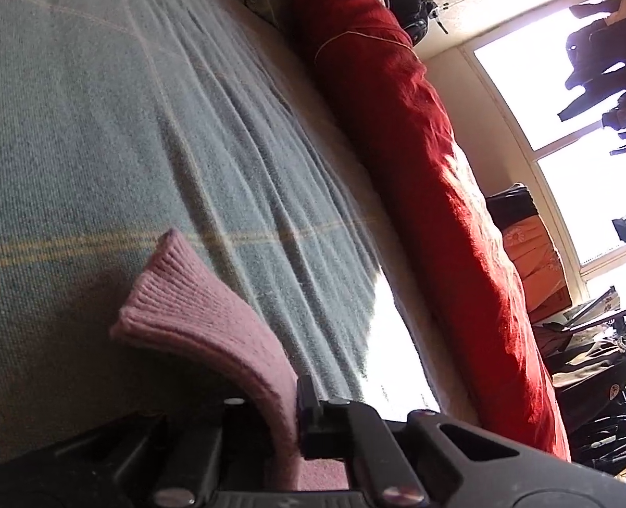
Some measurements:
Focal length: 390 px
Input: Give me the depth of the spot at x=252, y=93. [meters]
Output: Somewhere near 0.355 m.
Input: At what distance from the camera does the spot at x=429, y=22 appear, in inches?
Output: Approximately 63.5 in.
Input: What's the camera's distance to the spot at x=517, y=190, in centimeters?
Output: That's 156.1 cm.
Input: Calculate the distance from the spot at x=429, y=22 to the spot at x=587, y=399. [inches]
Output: roughly 72.3 in
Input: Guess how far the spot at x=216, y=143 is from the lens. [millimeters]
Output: The depth is 248 mm.
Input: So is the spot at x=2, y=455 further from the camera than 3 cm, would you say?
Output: Yes.
